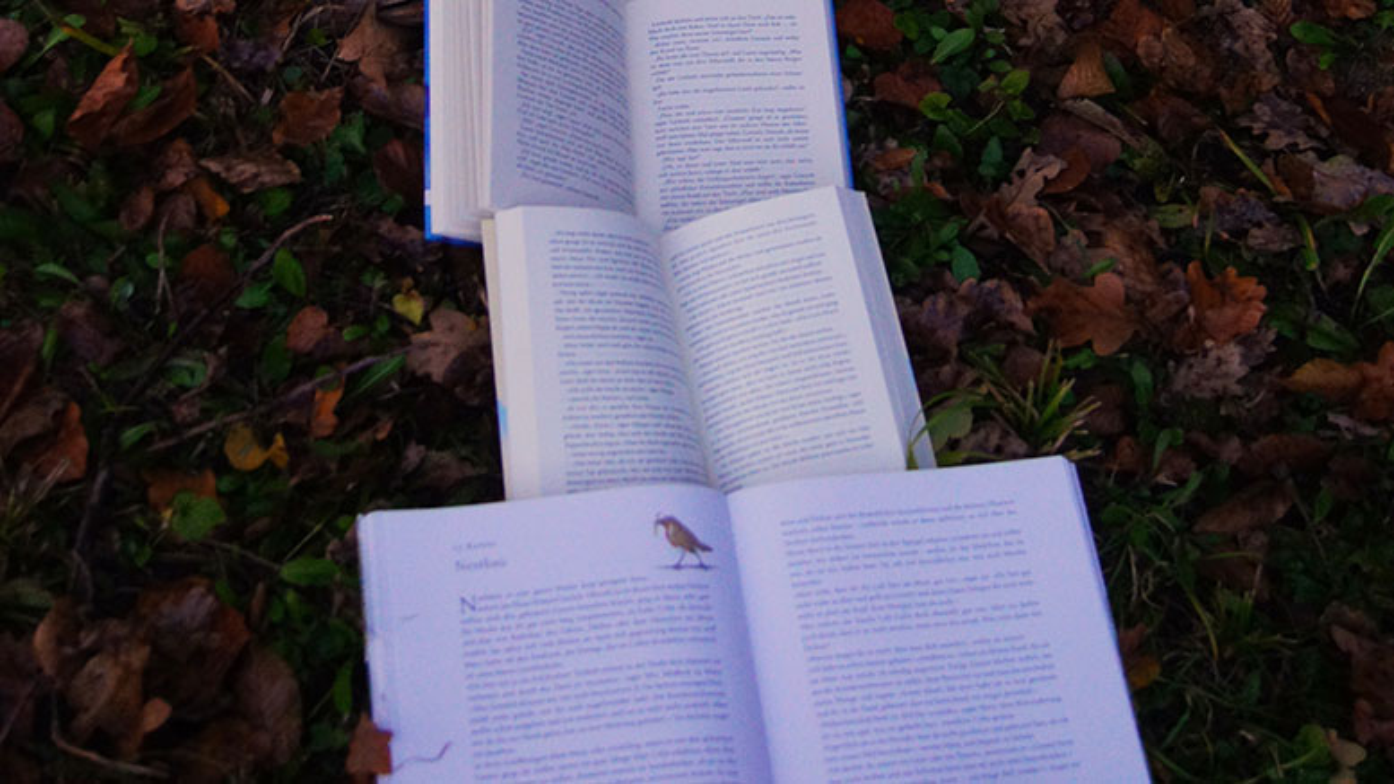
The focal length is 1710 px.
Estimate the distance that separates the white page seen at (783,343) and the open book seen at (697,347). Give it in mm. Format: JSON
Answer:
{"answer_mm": 51}
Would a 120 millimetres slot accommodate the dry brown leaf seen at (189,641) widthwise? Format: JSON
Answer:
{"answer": true}
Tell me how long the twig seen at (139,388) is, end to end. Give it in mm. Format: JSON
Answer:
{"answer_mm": 235}
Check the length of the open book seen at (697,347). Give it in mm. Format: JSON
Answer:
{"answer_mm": 236}
